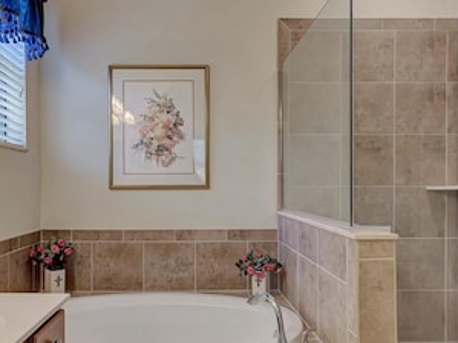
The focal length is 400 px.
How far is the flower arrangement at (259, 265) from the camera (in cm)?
241.2
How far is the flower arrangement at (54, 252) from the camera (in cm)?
241.4
